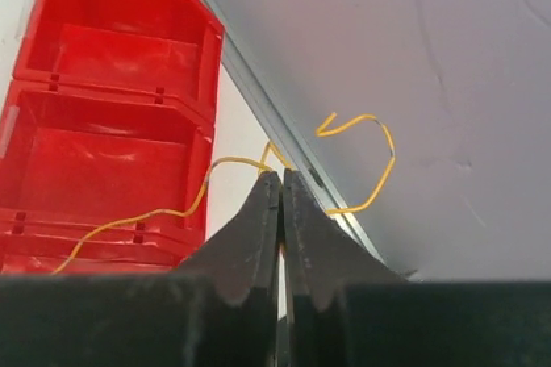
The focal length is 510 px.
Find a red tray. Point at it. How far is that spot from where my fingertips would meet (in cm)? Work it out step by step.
Where the fingertips would meet: pixel (279, 180), depth ~ 14.9 cm
Red tray: pixel (112, 34), depth ~ 55.1 cm
Forward = object depth - fingertip depth = 55.1 - 14.9 = 40.2 cm
Right of the fingertips ~ -18.4 cm
Down from the fingertips ~ -10.9 cm
Total distance = sqrt(forward**2 + right**2 + down**2) = sqrt(40.2**2 + (-18.4)**2 + (-10.9)**2) = 45.5 cm
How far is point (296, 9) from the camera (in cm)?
50.8
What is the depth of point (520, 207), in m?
0.369
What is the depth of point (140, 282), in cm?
3.4
